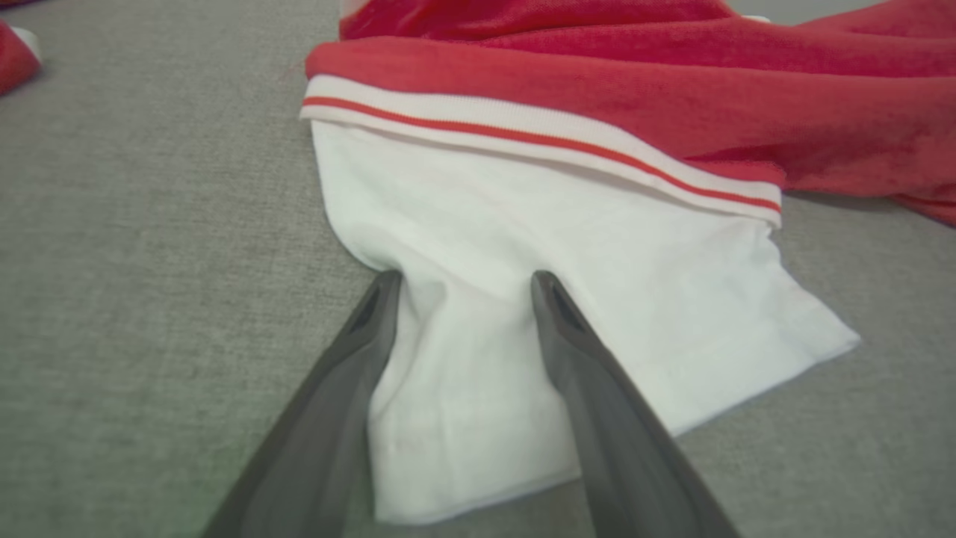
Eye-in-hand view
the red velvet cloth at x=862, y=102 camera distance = 0.114 m
